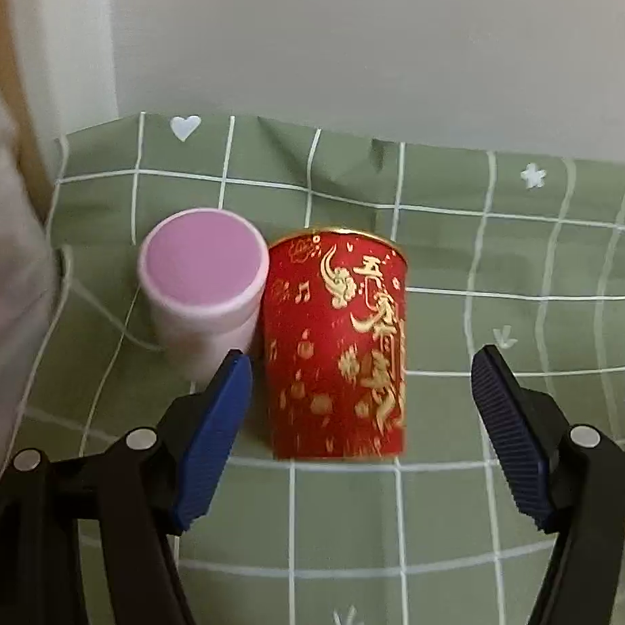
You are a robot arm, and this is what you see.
1. Would the pink cup at [203, 284] have to move rightward in the picture to reach its centre?
yes
2. Suppose the pink cup at [203, 284] gets packed so it sits right over the red paper cup at [339, 344]. In the photo, does the pink cup at [203, 284] move left or right?
right
